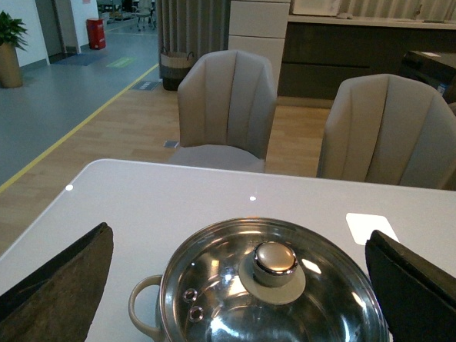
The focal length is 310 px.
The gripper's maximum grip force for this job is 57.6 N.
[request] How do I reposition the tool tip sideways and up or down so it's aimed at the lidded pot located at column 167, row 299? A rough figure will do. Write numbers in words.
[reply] left: fifty-six millimetres and down: two hundred nineteen millimetres
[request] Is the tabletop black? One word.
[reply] No
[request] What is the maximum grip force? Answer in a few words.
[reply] 57.6 N
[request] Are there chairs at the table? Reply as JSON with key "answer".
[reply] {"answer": "yes"}
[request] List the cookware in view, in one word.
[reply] Pot
